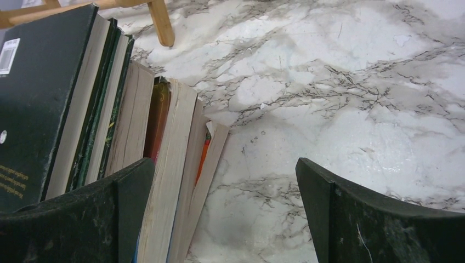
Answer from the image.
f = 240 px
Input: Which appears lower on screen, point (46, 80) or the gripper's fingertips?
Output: The gripper's fingertips
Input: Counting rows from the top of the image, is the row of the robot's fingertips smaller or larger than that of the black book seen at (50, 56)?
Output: Larger
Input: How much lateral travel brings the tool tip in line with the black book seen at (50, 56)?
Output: Left 117 mm
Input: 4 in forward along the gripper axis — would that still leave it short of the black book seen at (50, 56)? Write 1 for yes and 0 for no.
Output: 0
